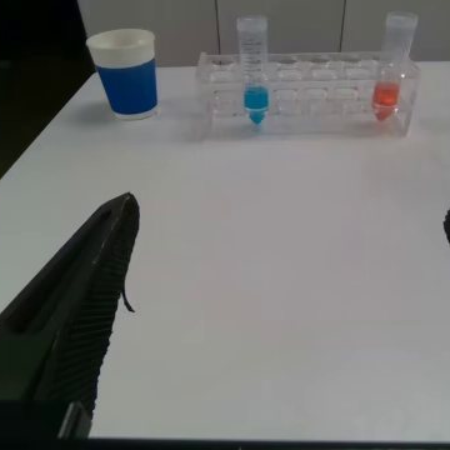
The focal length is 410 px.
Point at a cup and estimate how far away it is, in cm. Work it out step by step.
Pixel: (129, 75)
Edges: (120, 30), (124, 119)
Apparent span = √((124 - 120)² + (119 - 30)²) = 89 px
Actual span ≈ 10.7 cm
Depth = focal length × actual span / apparent span = 410 × 10.7 / 89 = 49.3 cm
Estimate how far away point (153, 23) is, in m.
1.178
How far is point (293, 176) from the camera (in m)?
0.404
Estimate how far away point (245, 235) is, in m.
0.340
